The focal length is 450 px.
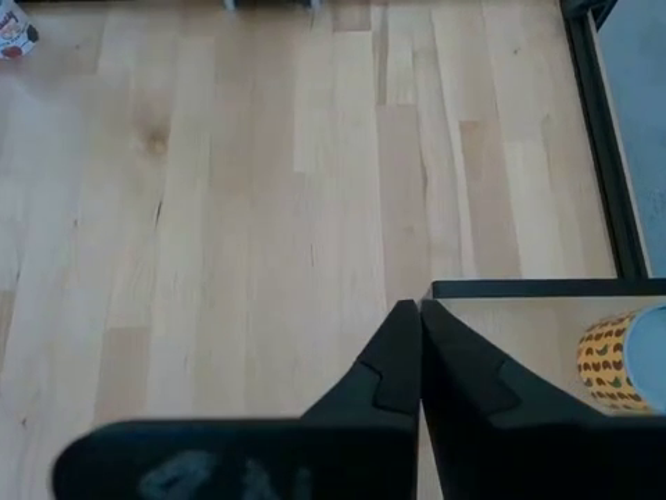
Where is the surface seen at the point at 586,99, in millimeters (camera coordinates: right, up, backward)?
(294, 175, -497)

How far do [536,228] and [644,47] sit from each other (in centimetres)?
153.7

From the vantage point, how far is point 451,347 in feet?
0.251

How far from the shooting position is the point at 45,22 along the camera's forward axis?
1.912 feet

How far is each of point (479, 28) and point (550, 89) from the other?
0.118 metres

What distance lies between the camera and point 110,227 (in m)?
0.495

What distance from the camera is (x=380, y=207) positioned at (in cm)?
48.2

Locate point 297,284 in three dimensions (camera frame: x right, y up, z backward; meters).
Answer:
(-0.035, -0.035, -0.464)

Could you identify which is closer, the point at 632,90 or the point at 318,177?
the point at 318,177

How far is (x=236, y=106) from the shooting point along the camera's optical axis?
20.88 inches

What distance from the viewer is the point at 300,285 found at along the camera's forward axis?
1.519 feet

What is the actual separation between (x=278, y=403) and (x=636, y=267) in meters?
0.378

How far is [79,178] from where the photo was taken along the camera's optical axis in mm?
515

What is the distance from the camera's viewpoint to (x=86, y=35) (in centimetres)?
57.3

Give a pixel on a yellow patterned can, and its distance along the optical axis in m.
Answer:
(656, 361), 0.231 m

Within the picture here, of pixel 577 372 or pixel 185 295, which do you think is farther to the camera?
pixel 185 295

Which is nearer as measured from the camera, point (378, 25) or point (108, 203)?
point (108, 203)

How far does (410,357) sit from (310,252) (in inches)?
15.82
